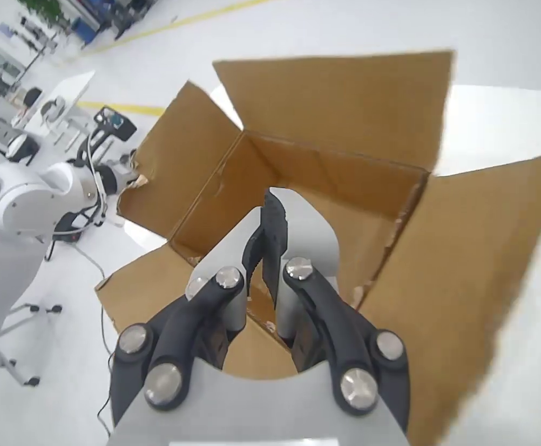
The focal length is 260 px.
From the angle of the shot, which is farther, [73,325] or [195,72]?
[195,72]

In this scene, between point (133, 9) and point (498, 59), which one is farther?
point (133, 9)

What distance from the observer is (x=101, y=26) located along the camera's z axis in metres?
4.599

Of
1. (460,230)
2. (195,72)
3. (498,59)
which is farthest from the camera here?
(195,72)

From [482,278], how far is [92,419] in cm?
184.3

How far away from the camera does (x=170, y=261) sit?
0.381m

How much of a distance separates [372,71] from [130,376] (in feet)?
0.883

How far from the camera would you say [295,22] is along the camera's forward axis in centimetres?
188.9

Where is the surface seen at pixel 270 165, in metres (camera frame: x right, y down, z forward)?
(-0.004, -0.113, 0.510)

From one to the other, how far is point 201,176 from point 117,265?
5.326ft

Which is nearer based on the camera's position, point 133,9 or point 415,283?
point 415,283

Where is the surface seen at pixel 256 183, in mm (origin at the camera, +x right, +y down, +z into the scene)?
(-31, -76, 506)

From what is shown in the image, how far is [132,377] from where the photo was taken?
0.064 metres

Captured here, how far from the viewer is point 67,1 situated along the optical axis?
4.094 m

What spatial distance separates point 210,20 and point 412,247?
339.8cm

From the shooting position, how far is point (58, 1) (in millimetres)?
4238

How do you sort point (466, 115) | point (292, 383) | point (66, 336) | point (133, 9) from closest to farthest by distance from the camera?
point (292, 383) → point (466, 115) → point (66, 336) → point (133, 9)

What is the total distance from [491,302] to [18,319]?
9.381 ft

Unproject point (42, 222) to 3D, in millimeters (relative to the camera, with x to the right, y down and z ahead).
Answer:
(-324, 0, 352)

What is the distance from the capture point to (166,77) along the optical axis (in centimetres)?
255.8

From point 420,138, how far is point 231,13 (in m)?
3.103

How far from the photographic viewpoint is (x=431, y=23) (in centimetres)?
129.2

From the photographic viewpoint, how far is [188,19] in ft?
9.766
